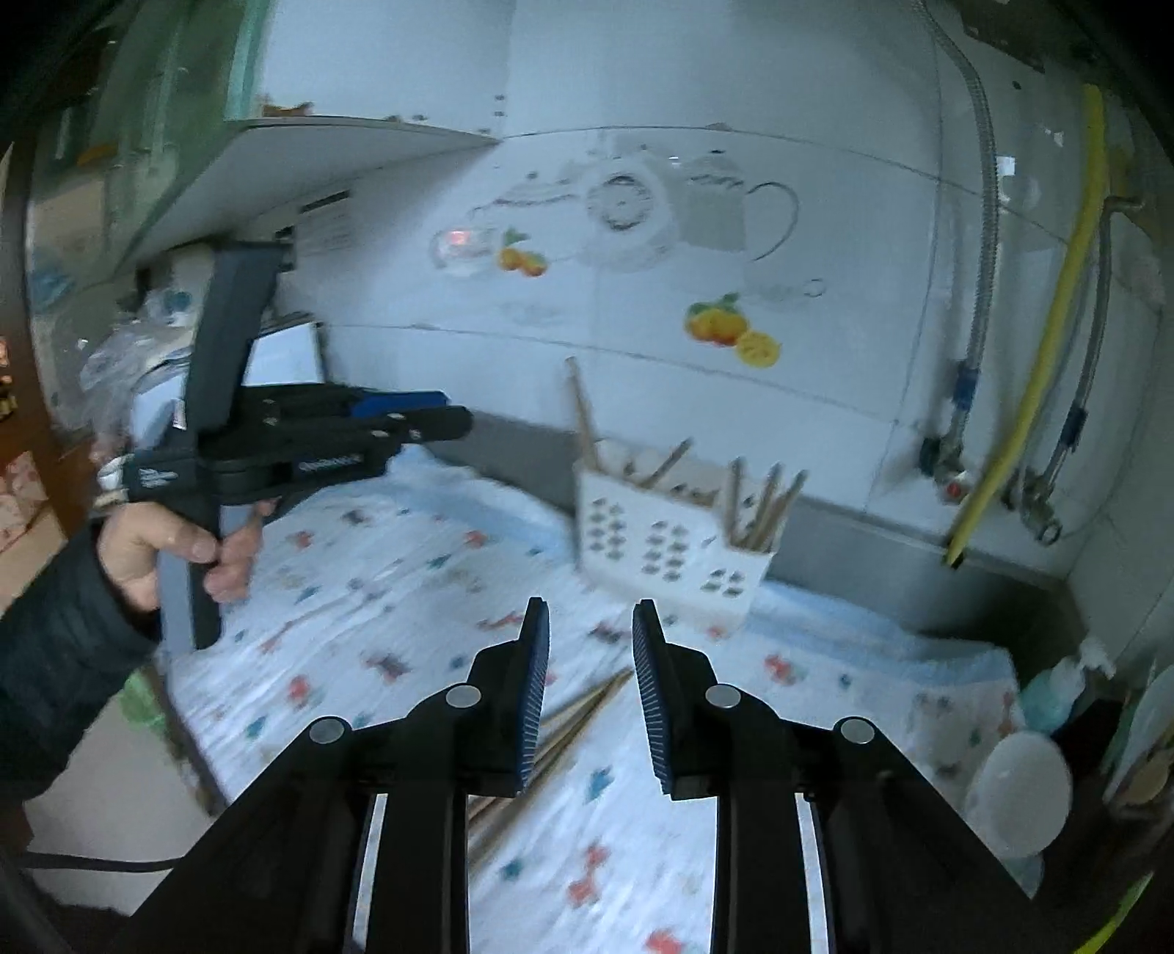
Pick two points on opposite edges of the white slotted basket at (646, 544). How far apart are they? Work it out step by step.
Physical size ≈ 18.9 cm
Opposite edges: (577, 508), (768, 564)
Size in pixels = √((768 - 577)² + (564 - 508)²) = 199 px
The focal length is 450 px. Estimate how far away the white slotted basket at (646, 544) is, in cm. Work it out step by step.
Distance from the camera = focal length · physical size / size in pixels = 450 · 18.9 / 199 = 42.7 cm
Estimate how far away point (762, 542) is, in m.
0.379
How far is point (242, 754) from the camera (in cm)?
26.4
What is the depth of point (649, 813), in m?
0.276
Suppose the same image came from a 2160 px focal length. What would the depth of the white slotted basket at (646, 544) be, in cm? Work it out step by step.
Distance from the camera = focal length · physical size / size in pixels = 2160 · 18.9 / 199 = 205.1 cm
